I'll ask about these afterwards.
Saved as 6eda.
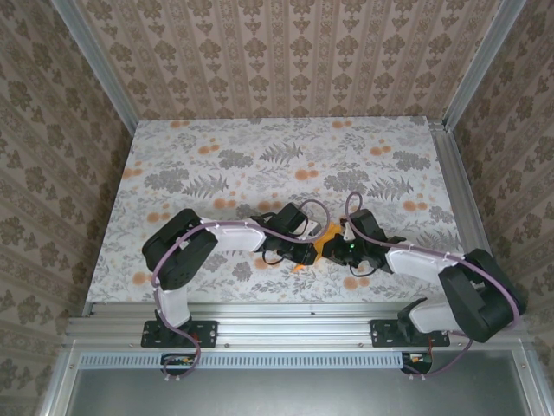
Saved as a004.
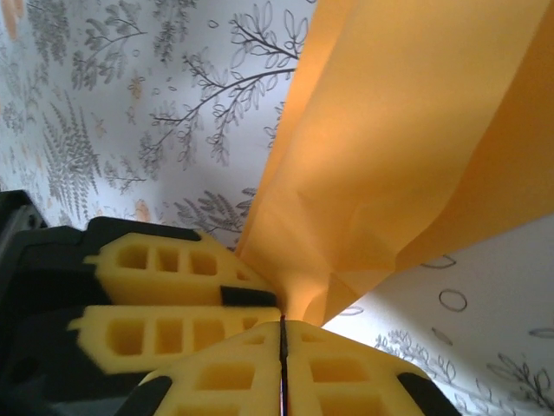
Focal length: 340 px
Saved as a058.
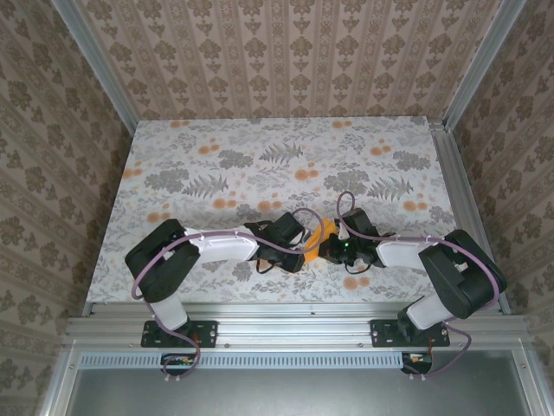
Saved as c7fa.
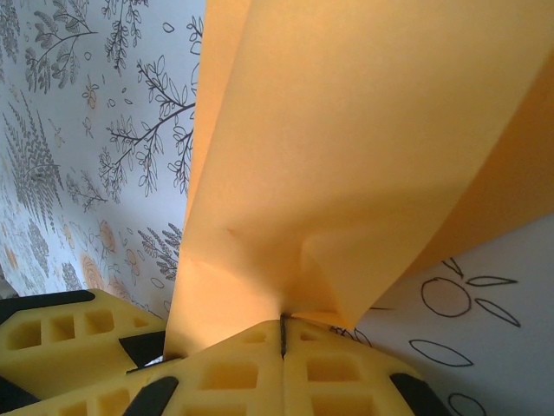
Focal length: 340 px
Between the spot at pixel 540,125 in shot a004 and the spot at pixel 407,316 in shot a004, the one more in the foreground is the spot at pixel 540,125 in shot a004.
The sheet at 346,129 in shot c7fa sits 2.3 in from the camera.
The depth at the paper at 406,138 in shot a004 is 2.9 in.
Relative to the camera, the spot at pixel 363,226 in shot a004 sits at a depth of 3.5 in.
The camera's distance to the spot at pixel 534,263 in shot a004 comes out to 2.7 in.
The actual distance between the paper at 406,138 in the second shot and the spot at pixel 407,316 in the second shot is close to 2.0 in.
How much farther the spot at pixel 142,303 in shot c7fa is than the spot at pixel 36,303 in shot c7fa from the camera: 1.5 in.
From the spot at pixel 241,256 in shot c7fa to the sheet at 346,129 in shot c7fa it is 1.7 in.
